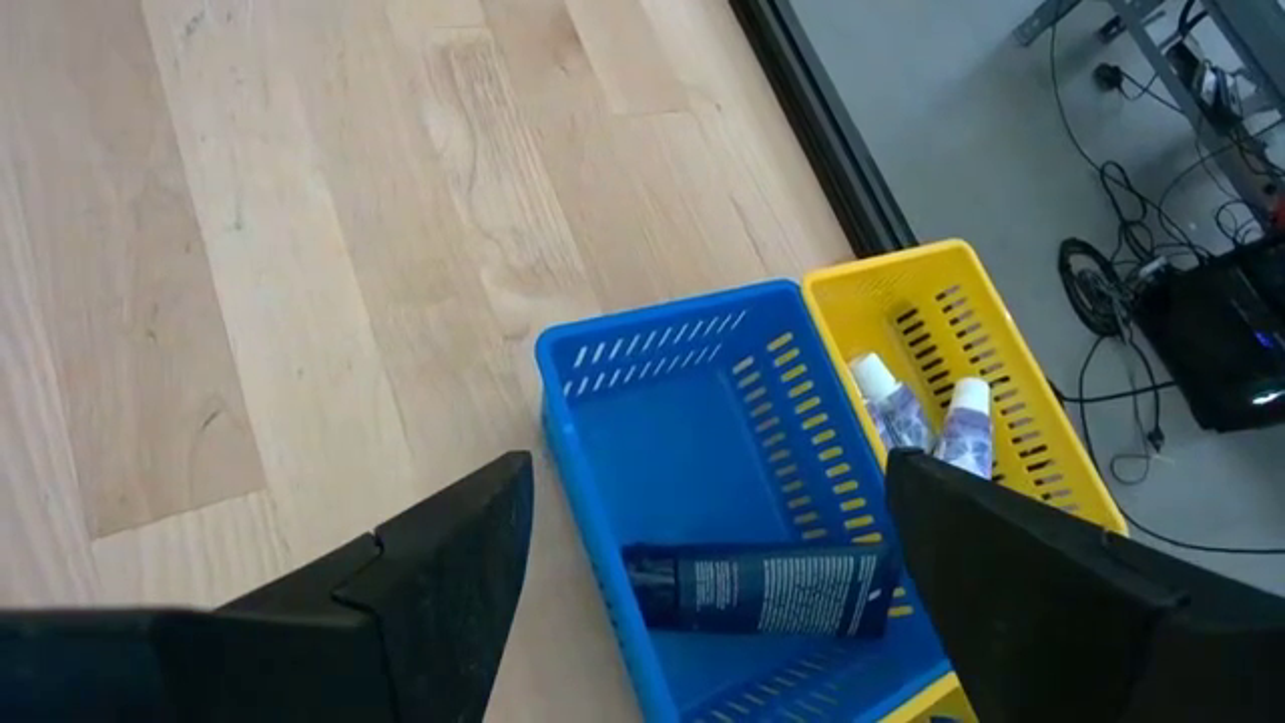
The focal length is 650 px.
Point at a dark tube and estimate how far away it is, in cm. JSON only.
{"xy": [763, 589], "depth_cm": 22.2}
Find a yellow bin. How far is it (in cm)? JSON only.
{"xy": [1004, 382], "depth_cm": 30.1}
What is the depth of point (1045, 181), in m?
2.008
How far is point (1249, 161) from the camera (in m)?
1.952
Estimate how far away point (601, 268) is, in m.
0.293
